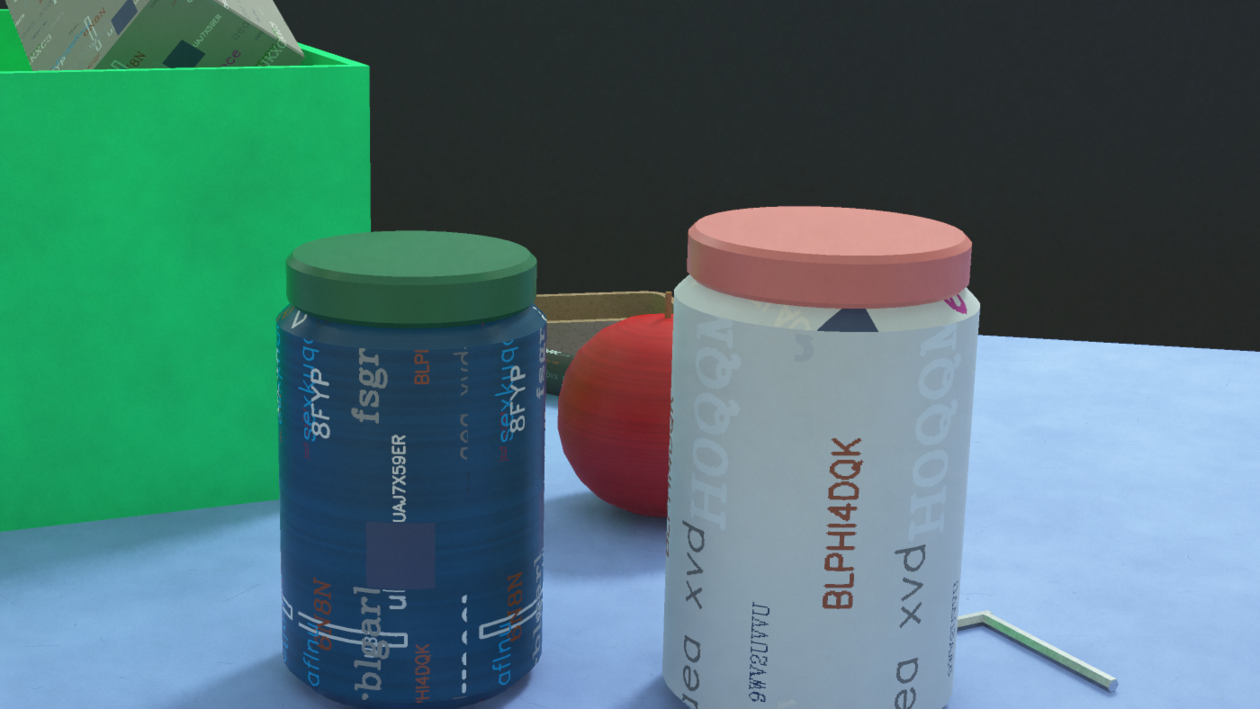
[request] Find the depth of the jar at [818, 460]. Report lengths in cm.
[reply] 53.0 centimetres
[request] The hex key at [1038, 648] vs the point at [1042, 227]: is the first one farther from the camera?
[reply] no
[request] Find which of the point at [858, 178] and the point at [118, 468] lies farther from the camera.
[reply] the point at [858, 178]
[request] how far away is the point at [678, 567] from the camera in this shot
Report lengths in cm.
[reply] 56.7 centimetres
[request] Need depth of the point at [665, 357] from the camera. Report lengths in cm.
[reply] 71.8 centimetres
[request] Which one is closer up, the point at [537, 632] or the point at [556, 447]?
[reply] the point at [537, 632]
[request] Taking depth into account, what's the distance between the hex key at [1038, 648] and the jar at [818, 460]? Report lengths in cm.
[reply] 14.2 centimetres
